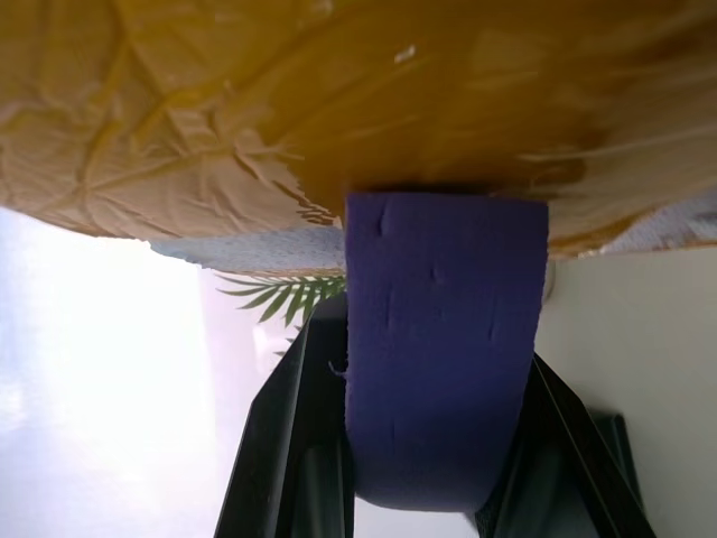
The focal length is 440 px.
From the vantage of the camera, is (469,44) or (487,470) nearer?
(469,44)

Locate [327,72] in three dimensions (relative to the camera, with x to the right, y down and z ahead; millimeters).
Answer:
(-3, -18, 41)

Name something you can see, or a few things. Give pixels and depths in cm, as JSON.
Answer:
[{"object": "purple strap", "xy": [443, 349], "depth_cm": 5.8}]

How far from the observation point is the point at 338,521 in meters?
0.059

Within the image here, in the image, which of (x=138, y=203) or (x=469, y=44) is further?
(x=138, y=203)

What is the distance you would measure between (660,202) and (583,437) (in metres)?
0.038

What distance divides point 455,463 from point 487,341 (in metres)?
0.020

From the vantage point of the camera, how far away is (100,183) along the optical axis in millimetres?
63

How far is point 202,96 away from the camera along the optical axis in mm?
45

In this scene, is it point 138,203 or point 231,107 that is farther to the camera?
point 138,203

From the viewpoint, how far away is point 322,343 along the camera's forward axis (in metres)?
0.069

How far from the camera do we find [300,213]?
0.222 feet

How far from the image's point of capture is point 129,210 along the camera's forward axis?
0.229 ft

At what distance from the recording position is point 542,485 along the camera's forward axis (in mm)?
61

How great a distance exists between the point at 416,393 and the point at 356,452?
1.2 cm

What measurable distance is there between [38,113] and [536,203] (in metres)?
0.059

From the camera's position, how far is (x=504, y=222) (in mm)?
54

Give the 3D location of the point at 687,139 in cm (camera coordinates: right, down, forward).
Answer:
(3.8, -1.5, 5.0)
